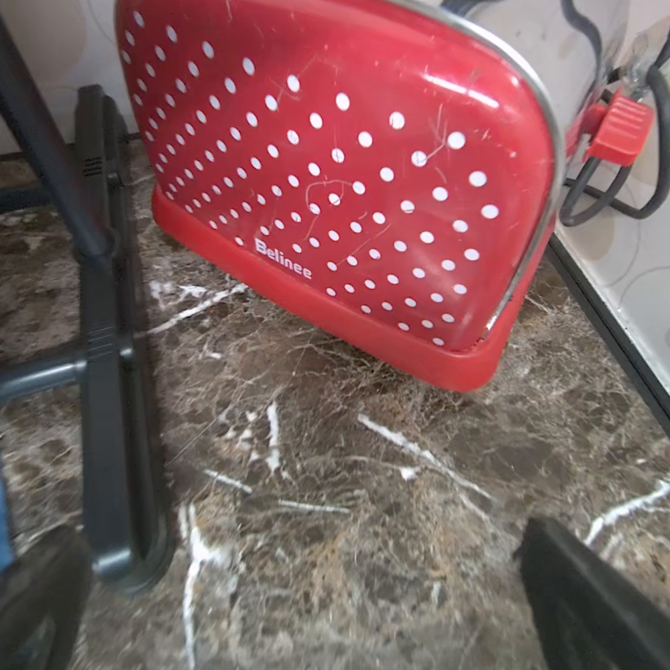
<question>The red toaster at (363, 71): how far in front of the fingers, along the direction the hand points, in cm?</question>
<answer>Something like 12.8 cm.</answer>
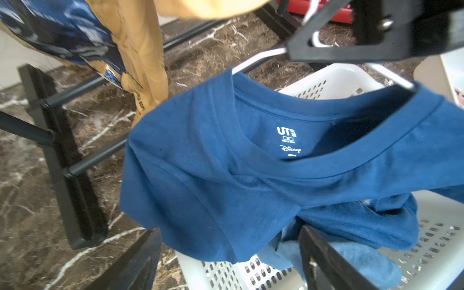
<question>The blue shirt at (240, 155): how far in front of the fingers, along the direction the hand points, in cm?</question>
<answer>Something like 8.4 cm.</answer>
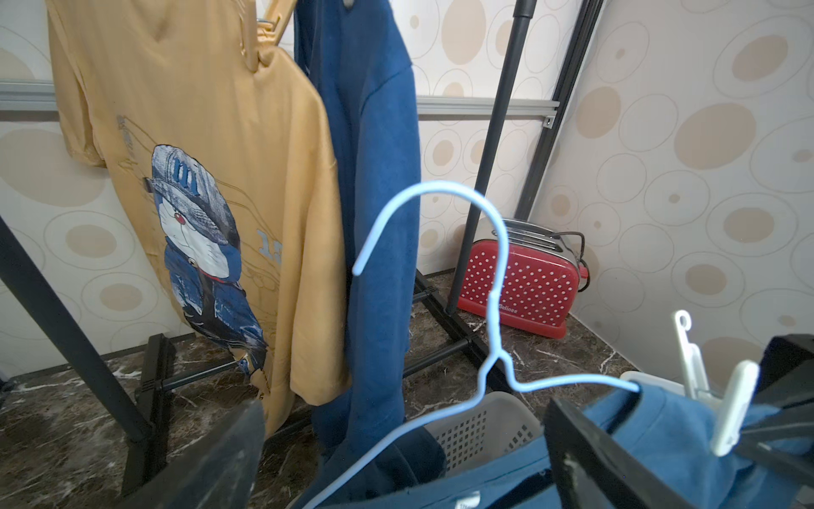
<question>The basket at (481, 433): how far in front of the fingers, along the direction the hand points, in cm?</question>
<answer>Something like 21.1 cm.</answer>
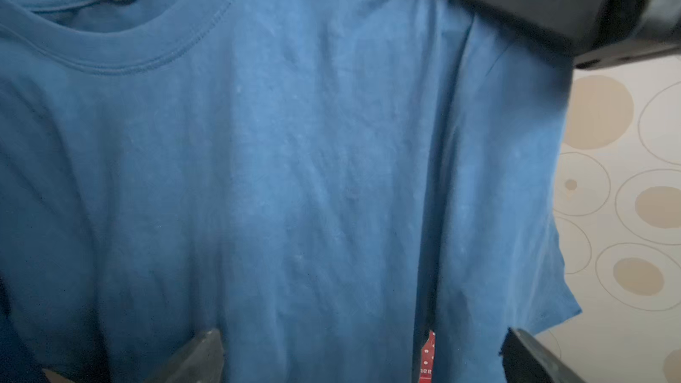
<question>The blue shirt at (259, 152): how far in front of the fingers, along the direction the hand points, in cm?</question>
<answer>Something like 5.3 cm.</answer>
